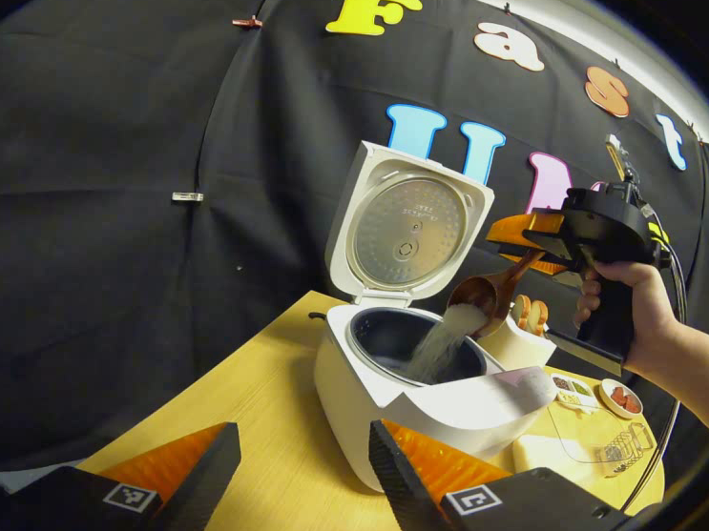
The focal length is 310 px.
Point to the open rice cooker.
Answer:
[415,369]

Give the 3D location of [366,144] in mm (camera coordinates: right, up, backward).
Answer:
(21, 172, -357)

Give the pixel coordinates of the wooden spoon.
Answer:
(486,290)

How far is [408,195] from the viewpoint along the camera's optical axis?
40.1 cm

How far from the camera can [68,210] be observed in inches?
16.10

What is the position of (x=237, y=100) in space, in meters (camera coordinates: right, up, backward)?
(-0.311, 0.559, -0.723)

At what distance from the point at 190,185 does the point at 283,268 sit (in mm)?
385

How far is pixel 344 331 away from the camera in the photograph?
37.7 centimetres

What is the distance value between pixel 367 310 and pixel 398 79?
73.0 cm

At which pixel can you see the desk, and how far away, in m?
(272, 502), 0.215 m

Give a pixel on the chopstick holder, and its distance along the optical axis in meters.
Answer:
[518,340], 0.504 meters

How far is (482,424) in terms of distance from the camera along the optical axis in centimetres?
20.7

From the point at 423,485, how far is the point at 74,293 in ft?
2.46

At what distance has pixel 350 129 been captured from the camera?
764 mm

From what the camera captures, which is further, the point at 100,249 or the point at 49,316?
the point at 100,249

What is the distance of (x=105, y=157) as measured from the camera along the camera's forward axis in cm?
45.8

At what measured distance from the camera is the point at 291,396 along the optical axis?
0.41m

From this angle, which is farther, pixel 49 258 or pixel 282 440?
pixel 49 258

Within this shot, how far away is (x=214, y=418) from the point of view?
0.31 m

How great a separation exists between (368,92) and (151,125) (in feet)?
1.89

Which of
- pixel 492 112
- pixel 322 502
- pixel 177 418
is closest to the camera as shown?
pixel 322 502
